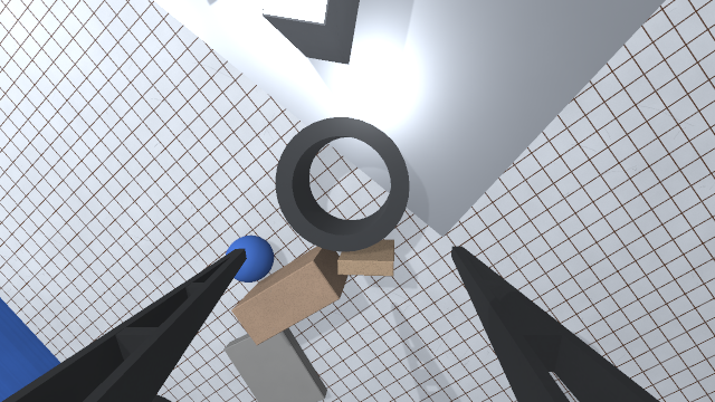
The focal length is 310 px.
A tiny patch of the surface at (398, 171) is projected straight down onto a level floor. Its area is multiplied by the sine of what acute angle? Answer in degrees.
90 degrees
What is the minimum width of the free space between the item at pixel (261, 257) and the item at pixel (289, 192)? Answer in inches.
1.7 in
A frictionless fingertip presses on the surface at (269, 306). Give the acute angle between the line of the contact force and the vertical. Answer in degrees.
0 degrees
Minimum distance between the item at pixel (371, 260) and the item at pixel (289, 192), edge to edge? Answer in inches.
0.2 in
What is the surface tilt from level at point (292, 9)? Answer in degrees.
0 degrees
